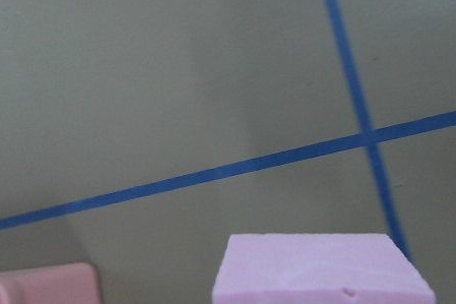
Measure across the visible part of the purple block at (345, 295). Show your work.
Physical span ≈ 5.6 cm
Opposite edges: (212, 295), (434, 295)
Span in the image = 434 - 212 = 222 px
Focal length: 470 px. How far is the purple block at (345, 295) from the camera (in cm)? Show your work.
Depth = focal length * physical span / span in the image = 470 * 5.6 / 222 = 11.9 cm
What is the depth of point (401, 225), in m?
0.332
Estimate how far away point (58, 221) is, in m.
0.414
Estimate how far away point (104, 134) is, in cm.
40.8
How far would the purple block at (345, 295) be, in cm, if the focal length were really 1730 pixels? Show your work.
Depth = focal length * physical span / span in the image = 1730 * 5.6 / 222 = 43.6 cm
